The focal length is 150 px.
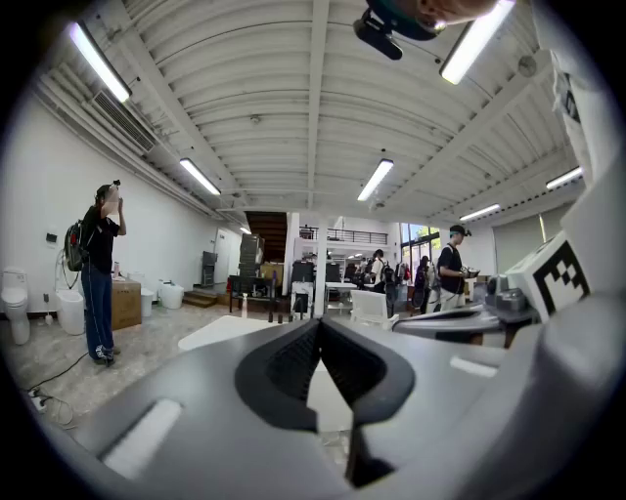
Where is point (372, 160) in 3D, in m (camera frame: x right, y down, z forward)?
(0.887, -1.404, 2.074)

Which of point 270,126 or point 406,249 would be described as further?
point 406,249

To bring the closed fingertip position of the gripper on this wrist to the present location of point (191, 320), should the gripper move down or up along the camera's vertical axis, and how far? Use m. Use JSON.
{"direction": "down", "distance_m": 1.235}

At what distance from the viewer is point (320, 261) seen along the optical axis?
141.34 inches

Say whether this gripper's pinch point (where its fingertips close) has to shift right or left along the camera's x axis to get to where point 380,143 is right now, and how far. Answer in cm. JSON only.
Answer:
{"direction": "right", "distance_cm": 88.3}

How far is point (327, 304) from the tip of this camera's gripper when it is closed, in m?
3.53

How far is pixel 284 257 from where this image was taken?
205.52 inches

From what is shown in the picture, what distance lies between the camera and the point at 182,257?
2.99 meters

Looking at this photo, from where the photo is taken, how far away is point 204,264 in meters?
3.72

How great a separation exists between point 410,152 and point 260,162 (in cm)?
242.7

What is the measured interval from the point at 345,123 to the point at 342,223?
4.64 meters

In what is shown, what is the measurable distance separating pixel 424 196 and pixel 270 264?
4.18 m

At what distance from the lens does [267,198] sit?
362.2 cm

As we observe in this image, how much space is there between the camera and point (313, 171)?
226.7 cm

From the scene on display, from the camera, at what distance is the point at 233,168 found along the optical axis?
2.36m

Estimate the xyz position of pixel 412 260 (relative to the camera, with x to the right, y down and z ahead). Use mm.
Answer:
(5058, 667, 6983)

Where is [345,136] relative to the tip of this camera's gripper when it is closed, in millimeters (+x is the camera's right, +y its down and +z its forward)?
(377, -1546, 1552)

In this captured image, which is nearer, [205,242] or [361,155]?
[361,155]

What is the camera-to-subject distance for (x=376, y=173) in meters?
1.96

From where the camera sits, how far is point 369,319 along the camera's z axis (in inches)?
63.85

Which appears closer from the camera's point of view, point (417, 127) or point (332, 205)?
point (417, 127)

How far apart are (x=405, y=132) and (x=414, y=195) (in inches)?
74.63

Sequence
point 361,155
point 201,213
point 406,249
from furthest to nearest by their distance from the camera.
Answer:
point 406,249 → point 201,213 → point 361,155

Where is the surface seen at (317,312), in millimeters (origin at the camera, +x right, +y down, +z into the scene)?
(13, 1563, 3329)

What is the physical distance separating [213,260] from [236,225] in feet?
4.89

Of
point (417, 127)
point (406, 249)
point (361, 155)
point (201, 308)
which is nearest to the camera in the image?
point (417, 127)

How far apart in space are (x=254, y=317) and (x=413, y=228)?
26.642ft
